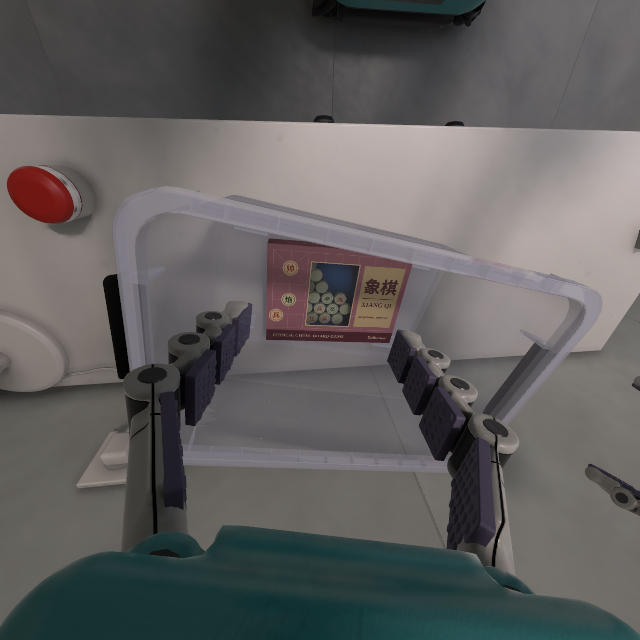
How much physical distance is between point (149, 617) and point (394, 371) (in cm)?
13.9

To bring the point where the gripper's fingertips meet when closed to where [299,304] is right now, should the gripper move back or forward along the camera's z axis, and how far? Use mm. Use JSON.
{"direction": "forward", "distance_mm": 291}

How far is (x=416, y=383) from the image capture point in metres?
0.125

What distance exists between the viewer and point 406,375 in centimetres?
14.5

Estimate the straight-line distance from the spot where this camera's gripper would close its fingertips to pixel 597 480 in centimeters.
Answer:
28.6

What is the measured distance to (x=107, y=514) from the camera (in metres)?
0.334

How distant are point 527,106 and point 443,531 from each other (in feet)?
4.240

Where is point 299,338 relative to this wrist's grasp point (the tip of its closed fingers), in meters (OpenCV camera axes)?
(-0.038, 0.020, 0.325)

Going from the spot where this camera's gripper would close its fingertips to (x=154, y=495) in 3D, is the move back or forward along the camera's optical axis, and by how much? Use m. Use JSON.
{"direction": "back", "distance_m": 0.094}

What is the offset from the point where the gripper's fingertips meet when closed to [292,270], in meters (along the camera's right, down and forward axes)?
(-0.043, -0.088, 0.260)

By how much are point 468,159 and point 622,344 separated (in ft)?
2.160

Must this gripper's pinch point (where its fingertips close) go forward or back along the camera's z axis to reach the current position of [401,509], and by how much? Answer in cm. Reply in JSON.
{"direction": "forward", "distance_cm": 19.3}

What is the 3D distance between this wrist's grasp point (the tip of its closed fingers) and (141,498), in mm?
103

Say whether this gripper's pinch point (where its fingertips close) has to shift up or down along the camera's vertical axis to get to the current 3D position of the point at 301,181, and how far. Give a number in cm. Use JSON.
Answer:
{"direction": "up", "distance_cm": 20.9}

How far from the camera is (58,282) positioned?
415 millimetres

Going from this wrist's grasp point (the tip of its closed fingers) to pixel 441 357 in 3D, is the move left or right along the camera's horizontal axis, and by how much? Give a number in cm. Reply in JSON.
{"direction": "right", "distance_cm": 5.8}

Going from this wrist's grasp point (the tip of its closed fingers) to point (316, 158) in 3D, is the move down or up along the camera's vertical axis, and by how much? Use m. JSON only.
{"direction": "up", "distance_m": 0.234}

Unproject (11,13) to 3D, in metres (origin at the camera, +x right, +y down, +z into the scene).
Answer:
(-0.798, -0.793, 0.697)

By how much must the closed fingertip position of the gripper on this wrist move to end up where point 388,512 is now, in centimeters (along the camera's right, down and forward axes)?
(8.5, 23.0, 19.0)

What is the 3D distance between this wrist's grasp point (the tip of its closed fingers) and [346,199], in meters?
0.318
